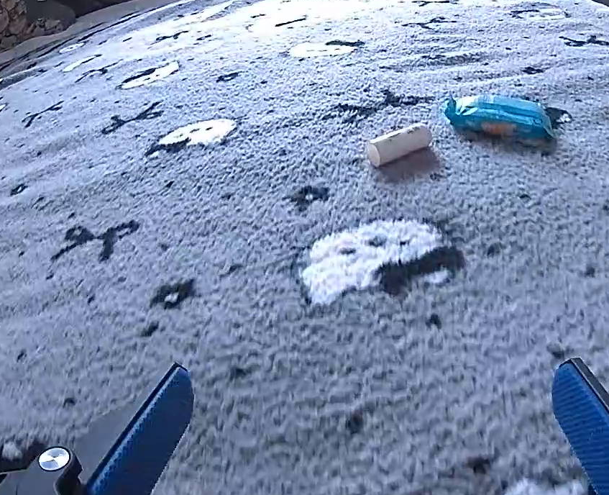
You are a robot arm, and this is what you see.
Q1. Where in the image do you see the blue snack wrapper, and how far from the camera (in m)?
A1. column 499, row 121, 0.335 m

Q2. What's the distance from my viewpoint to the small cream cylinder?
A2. About 0.330 m

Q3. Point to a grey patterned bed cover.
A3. column 303, row 353

